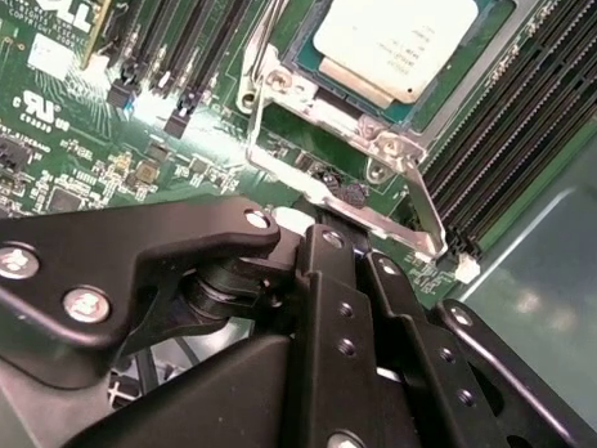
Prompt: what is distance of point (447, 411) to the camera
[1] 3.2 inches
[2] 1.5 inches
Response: 1

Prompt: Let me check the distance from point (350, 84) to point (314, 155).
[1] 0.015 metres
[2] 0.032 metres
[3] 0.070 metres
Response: 2

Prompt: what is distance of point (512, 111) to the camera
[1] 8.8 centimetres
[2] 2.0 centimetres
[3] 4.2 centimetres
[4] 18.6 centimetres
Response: 4

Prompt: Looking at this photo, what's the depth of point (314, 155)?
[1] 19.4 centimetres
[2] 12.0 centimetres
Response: 1

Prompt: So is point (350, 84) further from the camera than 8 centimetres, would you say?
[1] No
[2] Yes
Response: 2

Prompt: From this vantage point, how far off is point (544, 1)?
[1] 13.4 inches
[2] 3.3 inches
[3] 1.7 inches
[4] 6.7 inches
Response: 4

